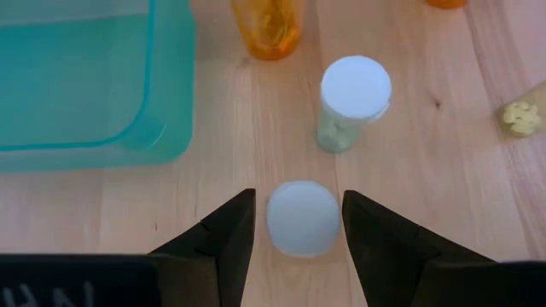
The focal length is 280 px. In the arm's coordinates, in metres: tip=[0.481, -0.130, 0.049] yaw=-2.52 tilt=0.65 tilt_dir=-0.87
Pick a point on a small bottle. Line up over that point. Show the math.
Small bottle: at (355, 85)
Where the gripper would land: (299, 216)
Offset right in the image: about 0.022 m
Offset up in the image: about 0.043 m
Image right, in the arm's axes = (cos(yaw), sin(yaw)) = (cos(-2.52), sin(-2.52)) = (-0.813, -0.582)
Image up, in the arm's axes = (-sin(yaw), cos(yaw)) = (0.582, -0.813)
Move = offset right * image right + offset up * image up = 0.022 * (-0.813, -0.582) + 0.043 * (0.582, -0.813) = (0.007, -0.048) m
Target = tip + move = (0.481, -0.130) + (0.007, -0.048) = (0.488, -0.178) m
Distance to move = sqrt(0.007^2 + (-0.048)^2) = 0.049 m
Lined up before moving (within 0.02 m)? 0.049 >= 0.02, so no
